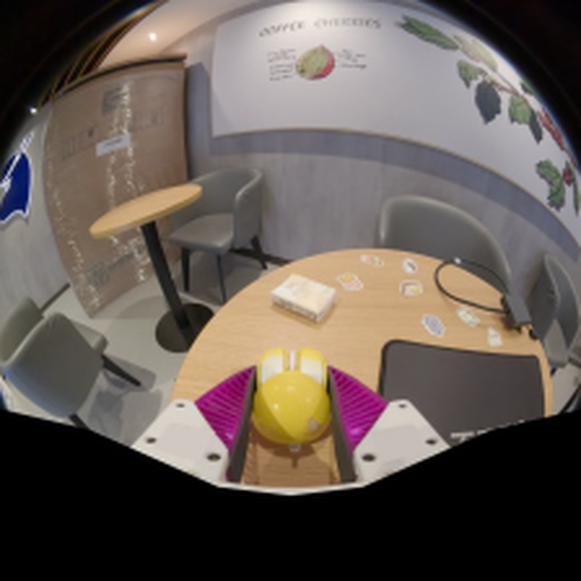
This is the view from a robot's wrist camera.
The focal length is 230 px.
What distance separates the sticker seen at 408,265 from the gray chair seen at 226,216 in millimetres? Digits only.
1429
